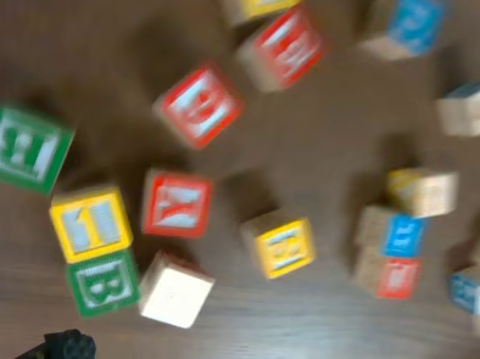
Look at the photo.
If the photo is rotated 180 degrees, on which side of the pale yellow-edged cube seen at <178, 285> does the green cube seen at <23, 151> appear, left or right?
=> Right.
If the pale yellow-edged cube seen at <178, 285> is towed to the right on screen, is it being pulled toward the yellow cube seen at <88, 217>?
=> No.
